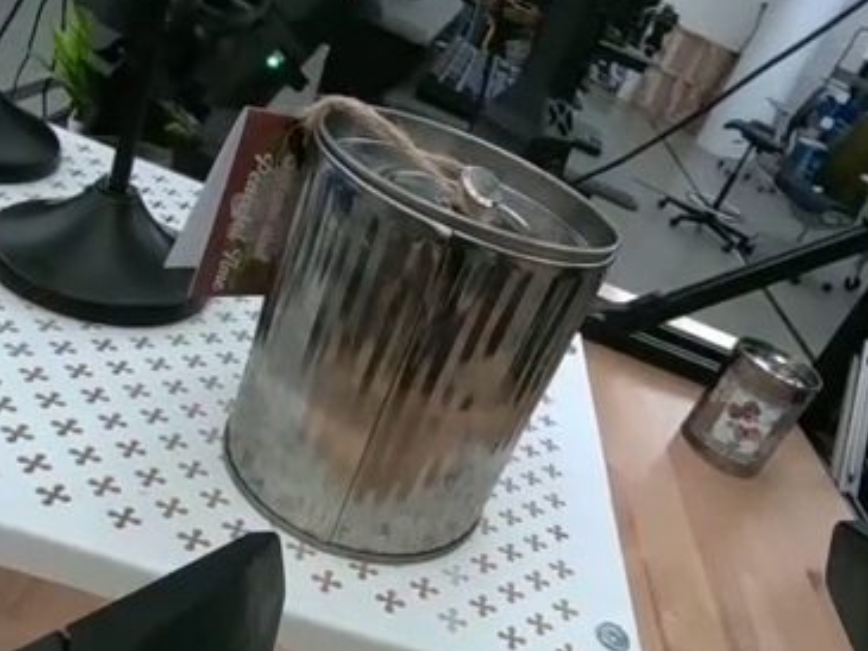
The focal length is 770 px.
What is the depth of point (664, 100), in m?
4.52
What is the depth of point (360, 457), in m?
0.18
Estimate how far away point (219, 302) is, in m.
0.27
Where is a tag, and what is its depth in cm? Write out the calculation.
Position in the image: (231, 236)
Opposite edges: (209, 295), (289, 118)
Span in the image = sqrt((289 - 209)^2 + (295 - 118)^2) = 194 px
Real span ≈ 4.9 cm
Depth = focal length * real span / span in the image = 770 * 4.9 / 194 = 19.4 cm
